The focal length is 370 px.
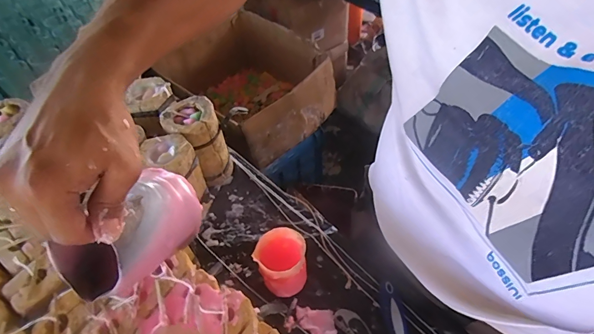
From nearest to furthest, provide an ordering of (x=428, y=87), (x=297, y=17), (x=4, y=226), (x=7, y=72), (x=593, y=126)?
(x=593, y=126) < (x=428, y=87) < (x=4, y=226) < (x=7, y=72) < (x=297, y=17)

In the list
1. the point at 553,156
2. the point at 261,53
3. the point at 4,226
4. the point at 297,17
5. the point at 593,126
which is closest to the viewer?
the point at 593,126

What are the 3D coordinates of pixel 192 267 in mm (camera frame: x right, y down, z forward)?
(-115, 110, 400)

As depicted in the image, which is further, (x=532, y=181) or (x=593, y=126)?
(x=532, y=181)

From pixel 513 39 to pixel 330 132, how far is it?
1706mm

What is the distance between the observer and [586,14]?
0.556ft

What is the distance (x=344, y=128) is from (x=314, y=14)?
0.58m

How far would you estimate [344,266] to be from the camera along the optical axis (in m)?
0.62

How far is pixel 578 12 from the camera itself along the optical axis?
172 mm

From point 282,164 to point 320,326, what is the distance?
0.67 metres

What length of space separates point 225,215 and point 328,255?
0.685 ft

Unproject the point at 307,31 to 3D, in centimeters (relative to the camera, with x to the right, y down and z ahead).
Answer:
(4.9, -64.8, 174.2)

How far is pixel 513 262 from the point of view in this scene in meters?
0.25

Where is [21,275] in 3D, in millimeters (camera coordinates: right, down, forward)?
(-303, 119, 401)

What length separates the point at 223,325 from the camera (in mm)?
363

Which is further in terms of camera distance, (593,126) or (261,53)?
(261,53)

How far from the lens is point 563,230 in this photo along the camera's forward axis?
0.702 feet

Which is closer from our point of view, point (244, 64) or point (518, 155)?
point (518, 155)

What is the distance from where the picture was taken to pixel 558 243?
0.22 metres

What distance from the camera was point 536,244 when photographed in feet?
0.75

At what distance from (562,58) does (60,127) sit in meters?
0.30

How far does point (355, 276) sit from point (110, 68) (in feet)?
1.58

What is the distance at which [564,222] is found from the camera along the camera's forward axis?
21.5 cm
